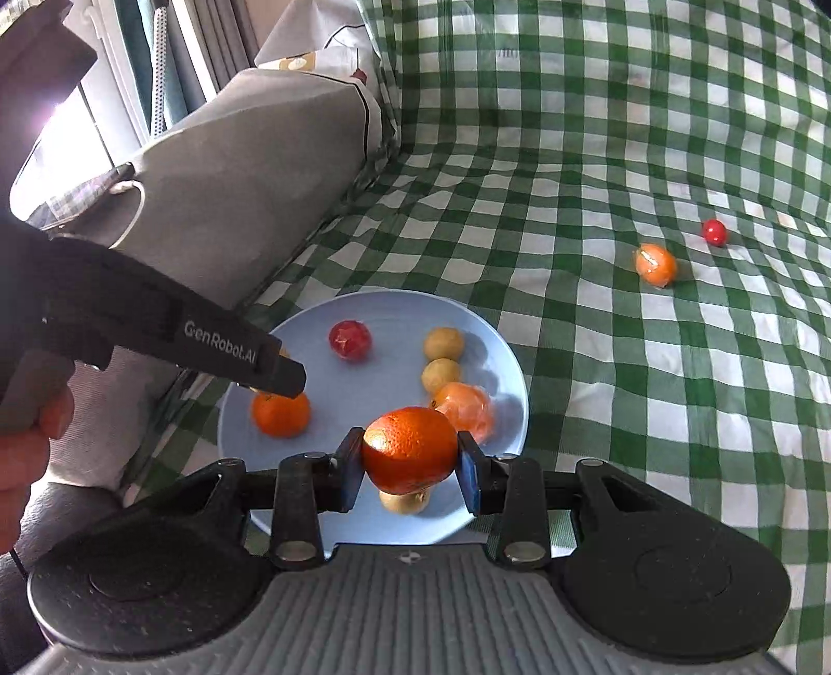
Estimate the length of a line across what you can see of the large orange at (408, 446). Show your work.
Actual span: about 2.8 cm
Edge pixels: (397, 410), (422, 489)
Span in the image = sqrt((422 - 397)^2 + (489 - 410)^2) = 83 px
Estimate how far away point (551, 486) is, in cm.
8.8
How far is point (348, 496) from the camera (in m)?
0.098
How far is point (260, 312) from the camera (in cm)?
31.9
